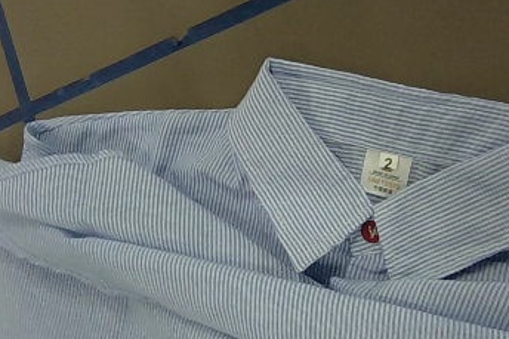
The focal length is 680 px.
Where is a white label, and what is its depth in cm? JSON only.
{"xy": [386, 170], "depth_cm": 34.9}
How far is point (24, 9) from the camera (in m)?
0.460
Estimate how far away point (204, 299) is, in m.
0.361
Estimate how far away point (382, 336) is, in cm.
32.2
